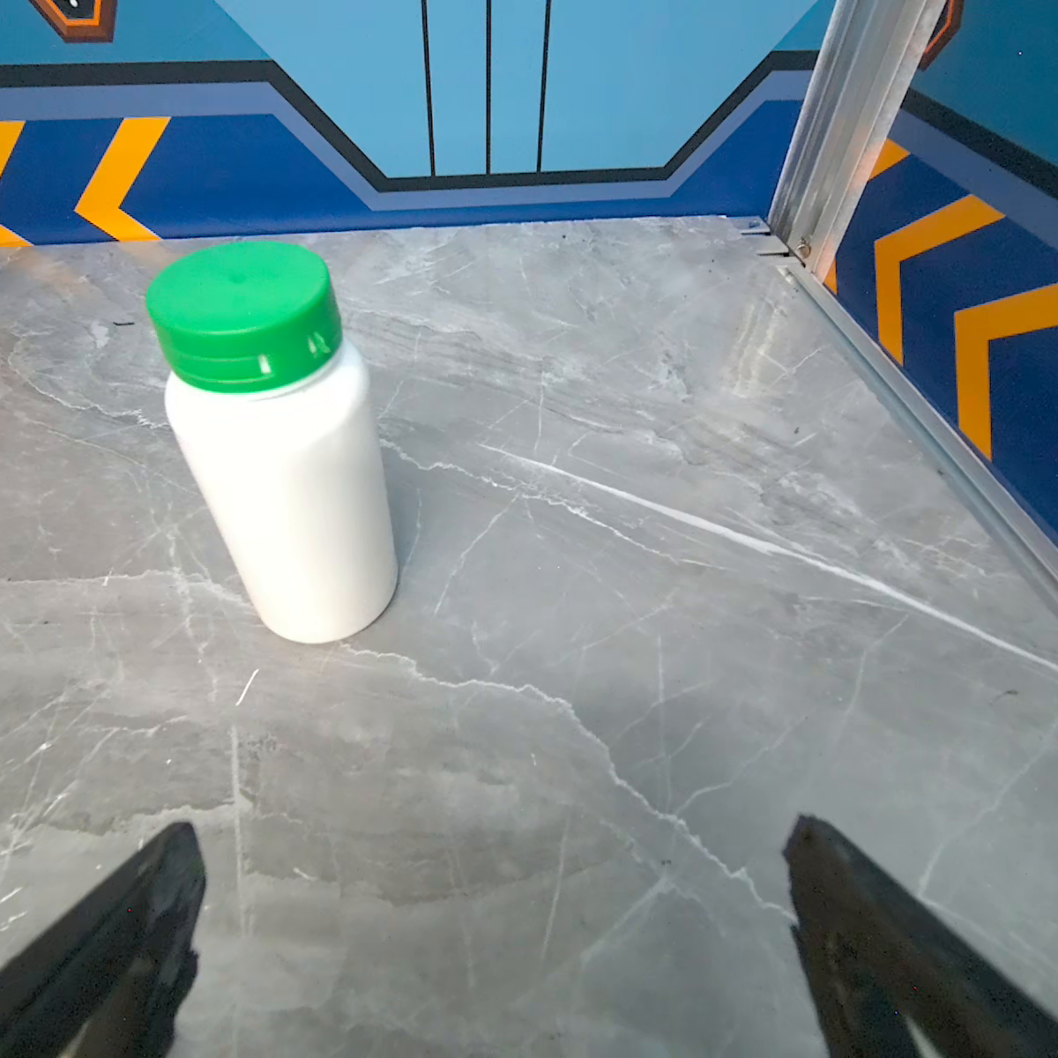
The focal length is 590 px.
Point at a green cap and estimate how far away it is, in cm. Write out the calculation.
Location: (242, 302)
Edges: (159, 338), (333, 296)
Size in pixels = √((333 - 159)² + (338 - 296)²) = 179 px
Real size ≈ 3.7 cm
Depth = focal length · real size / size in pixels = 590 · 3.7 / 179 = 12.2 cm
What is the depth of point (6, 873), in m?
0.154
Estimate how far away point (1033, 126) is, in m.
0.289
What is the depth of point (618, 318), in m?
0.324
